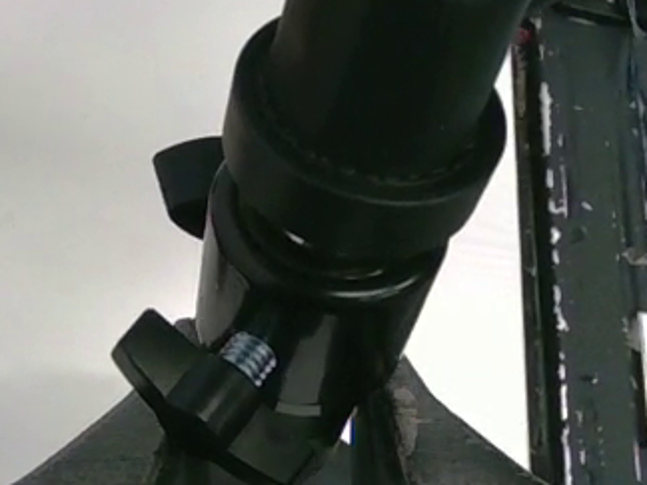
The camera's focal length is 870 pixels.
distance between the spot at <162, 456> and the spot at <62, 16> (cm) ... 39
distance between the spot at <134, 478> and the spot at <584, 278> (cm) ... 40
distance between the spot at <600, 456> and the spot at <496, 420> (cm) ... 5
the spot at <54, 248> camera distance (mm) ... 389
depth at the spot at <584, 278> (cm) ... 46
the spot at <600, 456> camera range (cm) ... 42
